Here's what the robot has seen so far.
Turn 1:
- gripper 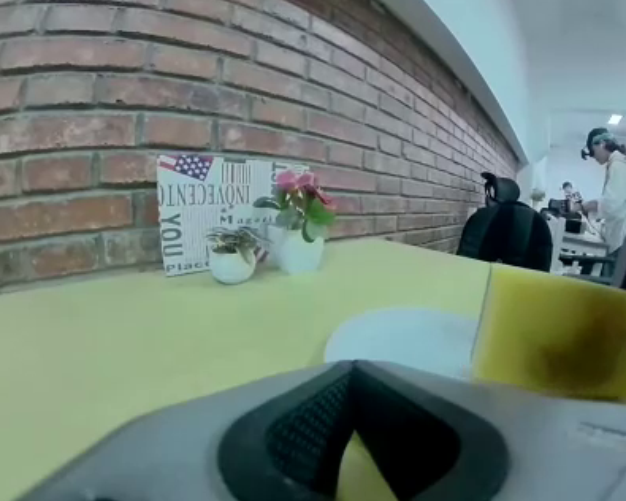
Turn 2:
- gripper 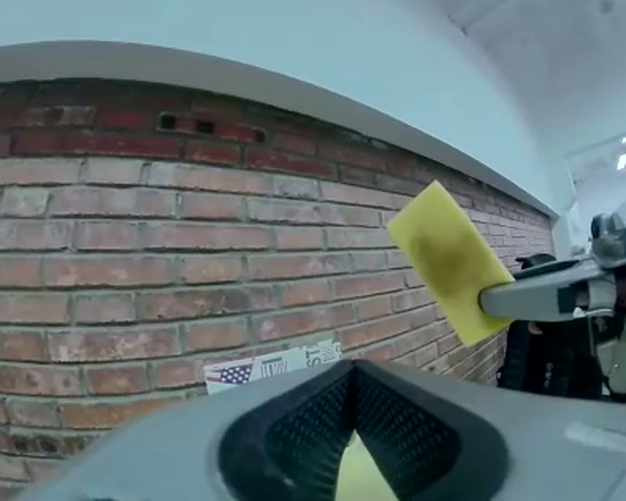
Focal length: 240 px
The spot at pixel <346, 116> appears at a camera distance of 52.2 centimetres.
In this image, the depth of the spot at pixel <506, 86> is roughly 143.0 centimetres.
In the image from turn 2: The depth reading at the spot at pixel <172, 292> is 38.3 centimetres.
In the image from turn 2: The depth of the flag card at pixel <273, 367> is 38.9 centimetres.
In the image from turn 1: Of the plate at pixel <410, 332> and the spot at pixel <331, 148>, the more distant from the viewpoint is the spot at pixel <331, 148>.
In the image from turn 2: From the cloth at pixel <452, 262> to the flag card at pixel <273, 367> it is 33.5 centimetres.
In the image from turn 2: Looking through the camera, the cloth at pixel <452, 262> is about 19.5 centimetres away.
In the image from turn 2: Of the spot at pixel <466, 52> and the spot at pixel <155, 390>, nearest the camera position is the spot at pixel <155, 390>.
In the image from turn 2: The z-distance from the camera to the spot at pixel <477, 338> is 18.0 centimetres.
